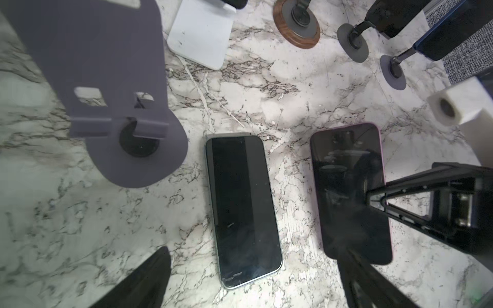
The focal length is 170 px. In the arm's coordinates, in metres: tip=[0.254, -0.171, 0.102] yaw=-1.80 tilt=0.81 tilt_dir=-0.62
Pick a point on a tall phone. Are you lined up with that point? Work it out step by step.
Tall phone: pixel (245, 223)
Spot straight below the gripper: (219, 235)
Offset right in the picture ≈ 0.028 m
Offset up in the picture ≈ 0.010 m
Picture right, in the arm's axes = (cos(yaw), sin(yaw)) = (cos(-1.80), sin(-1.80)) = (-0.227, -0.974)
Picture up, in the arm's axes = (-sin(yaw), cos(yaw)) = (0.974, -0.227)
Move = offset right × picture right + offset up × picture up = 0.028 × (-0.227, -0.974) + 0.010 × (0.974, -0.227) = (0.003, -0.030) m
Goal = tip + move = (0.254, -0.171) + (0.003, -0.030) = (0.257, -0.201) m
Length of the move = √(0.003² + (-0.030)²) = 0.030 m
Lined up (within 0.02 m)? 0.030 ≥ 0.02, so no
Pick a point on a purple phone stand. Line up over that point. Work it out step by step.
Purple phone stand: pixel (95, 44)
Spot straight below the gripper: (219, 235)
Offset right in the picture ≈ -0.086 m
Offset up in the picture ≈ 0.098 m
Picture right, in the arm's axes = (cos(yaw), sin(yaw)) = (cos(-1.80), sin(-1.80)) = (-0.227, -0.974)
Picture up, in the arm's axes = (-sin(yaw), cos(yaw)) = (0.974, -0.227)
Move = offset right × picture right + offset up × picture up = -0.086 × (-0.227, -0.974) + 0.098 × (0.974, -0.227) = (0.115, 0.062) m
Goal = tip + move = (0.254, -0.171) + (0.115, 0.062) = (0.369, -0.109) m
Length of the move = √(0.115² + 0.062²) = 0.131 m
Lined up before moving (within 0.02 m)? 0.131 ≥ 0.02, so no
